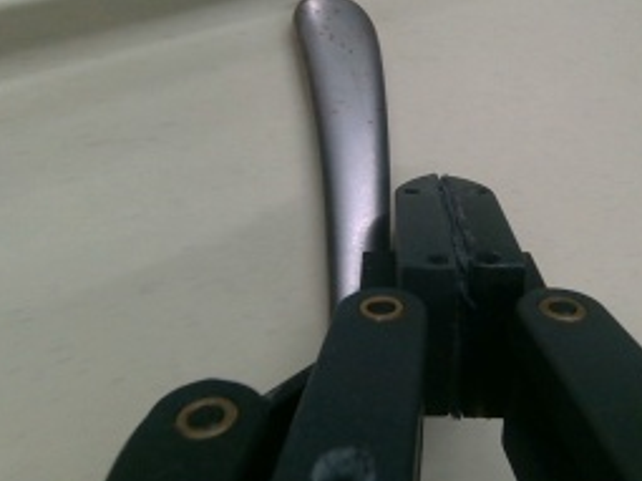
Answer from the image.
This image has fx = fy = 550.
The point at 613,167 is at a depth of five inches.
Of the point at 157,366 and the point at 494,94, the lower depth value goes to the point at 157,366.
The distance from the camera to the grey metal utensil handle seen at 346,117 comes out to four inches.
